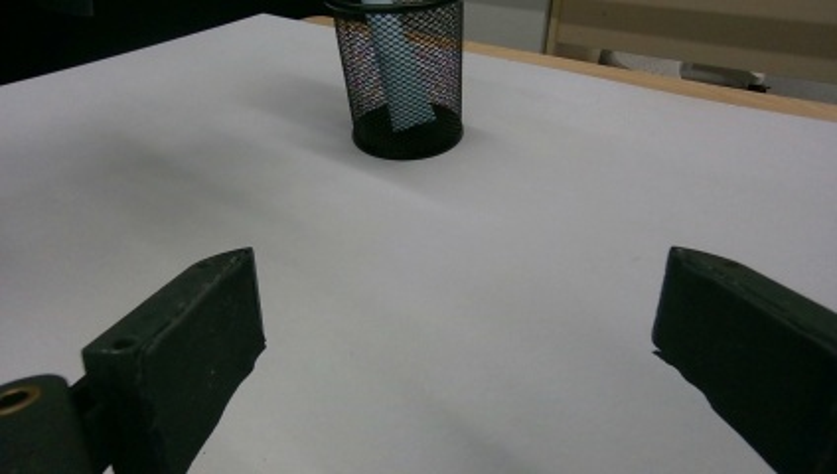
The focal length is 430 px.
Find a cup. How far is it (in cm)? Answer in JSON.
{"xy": [435, 83], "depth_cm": 27.0}
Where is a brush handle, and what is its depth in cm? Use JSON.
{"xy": [395, 74], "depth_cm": 25.9}
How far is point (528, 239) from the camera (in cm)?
22.9
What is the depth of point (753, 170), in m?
0.27
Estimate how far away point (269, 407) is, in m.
0.16
